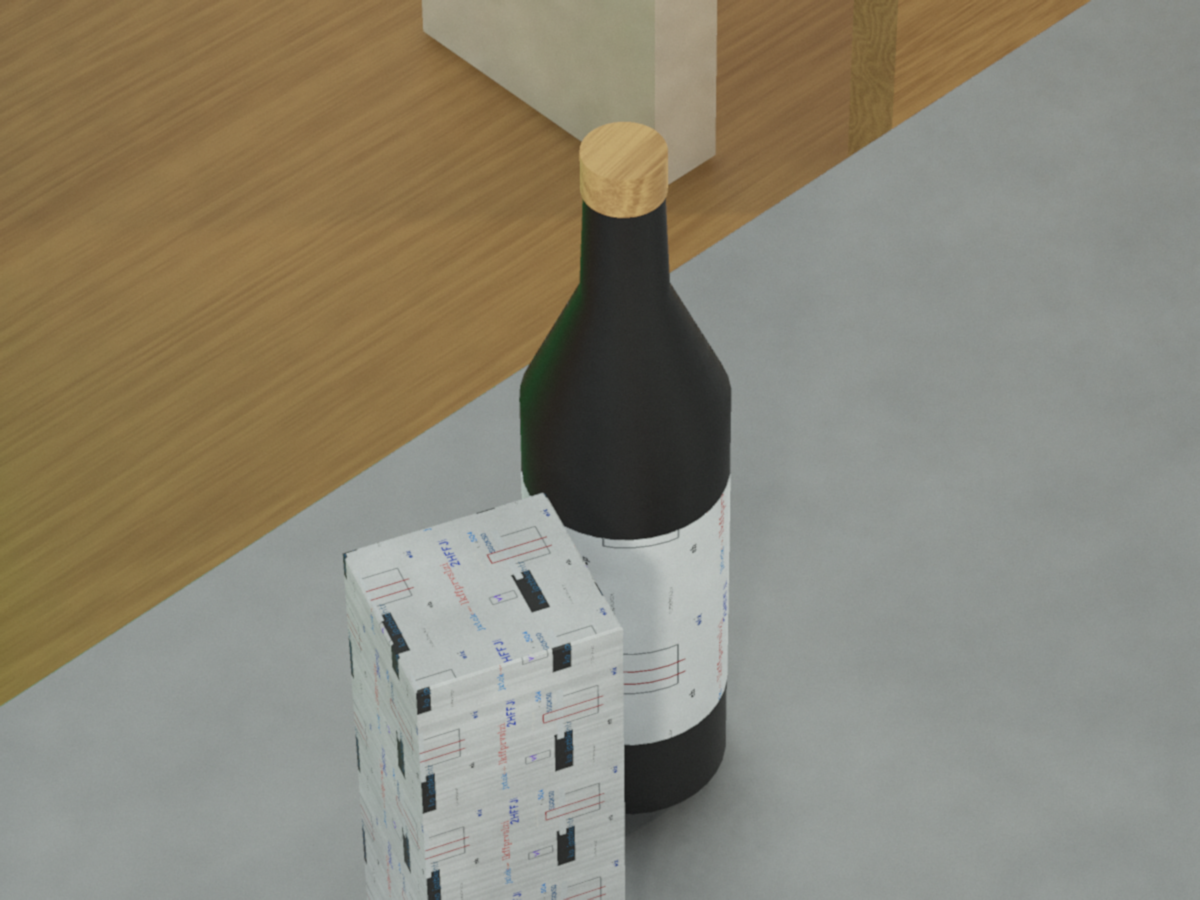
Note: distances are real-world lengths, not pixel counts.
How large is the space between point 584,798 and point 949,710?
0.232 metres

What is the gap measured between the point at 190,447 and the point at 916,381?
1.256 m

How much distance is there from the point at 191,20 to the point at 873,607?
5.569ft

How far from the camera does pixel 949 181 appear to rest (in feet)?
6.472

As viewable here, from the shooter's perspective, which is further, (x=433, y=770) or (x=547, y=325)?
(x=547, y=325)

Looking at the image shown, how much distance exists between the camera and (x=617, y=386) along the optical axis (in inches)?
62.01

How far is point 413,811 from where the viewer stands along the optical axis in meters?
1.554

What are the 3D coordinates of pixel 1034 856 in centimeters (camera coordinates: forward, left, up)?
(170.1, -16.4, -15.3)

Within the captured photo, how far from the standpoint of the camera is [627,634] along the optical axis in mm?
1647

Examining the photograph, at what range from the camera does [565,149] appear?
3.285 metres

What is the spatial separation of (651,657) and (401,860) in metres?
0.128

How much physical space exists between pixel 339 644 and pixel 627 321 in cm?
27.1

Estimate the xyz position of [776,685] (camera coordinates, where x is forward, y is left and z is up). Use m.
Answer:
(1.764, -0.069, -0.092)

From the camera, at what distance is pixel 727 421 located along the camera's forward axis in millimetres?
1607

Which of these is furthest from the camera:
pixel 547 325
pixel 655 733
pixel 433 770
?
pixel 547 325

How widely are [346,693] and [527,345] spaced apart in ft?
4.550

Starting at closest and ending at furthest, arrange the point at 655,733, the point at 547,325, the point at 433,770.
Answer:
the point at 433,770 < the point at 655,733 < the point at 547,325

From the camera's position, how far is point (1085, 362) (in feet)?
6.204

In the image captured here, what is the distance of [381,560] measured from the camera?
5.055 feet

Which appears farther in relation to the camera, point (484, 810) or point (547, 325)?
point (547, 325)

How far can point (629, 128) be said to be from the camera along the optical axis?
154.0 centimetres

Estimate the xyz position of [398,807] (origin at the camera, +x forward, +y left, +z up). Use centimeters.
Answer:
(157.6, 7.0, -12.5)

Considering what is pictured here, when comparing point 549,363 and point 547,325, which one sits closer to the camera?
point 549,363
